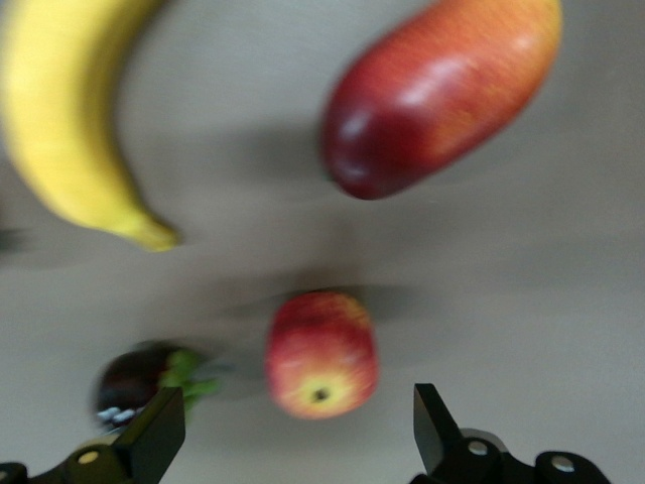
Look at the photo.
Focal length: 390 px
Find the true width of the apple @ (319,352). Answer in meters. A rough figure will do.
0.06

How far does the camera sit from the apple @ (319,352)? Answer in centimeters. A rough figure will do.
21

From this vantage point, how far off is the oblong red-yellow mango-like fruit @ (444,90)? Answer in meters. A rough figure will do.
0.15

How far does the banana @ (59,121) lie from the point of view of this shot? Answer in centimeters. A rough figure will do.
18

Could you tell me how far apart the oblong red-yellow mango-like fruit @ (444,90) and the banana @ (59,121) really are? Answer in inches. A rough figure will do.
7

